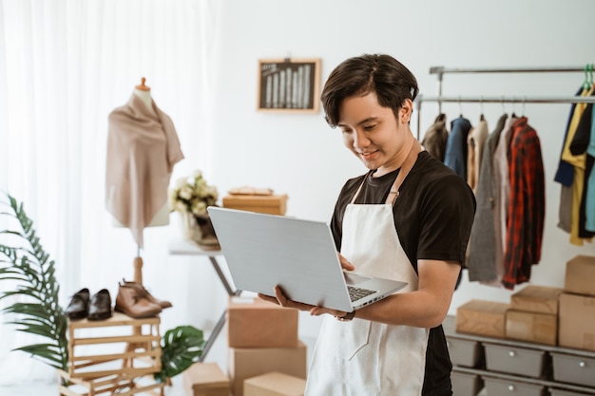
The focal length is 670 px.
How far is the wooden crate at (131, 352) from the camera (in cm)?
280.1
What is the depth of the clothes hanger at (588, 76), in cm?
301.6
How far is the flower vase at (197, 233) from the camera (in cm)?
349.8
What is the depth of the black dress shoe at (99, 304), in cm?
272.9
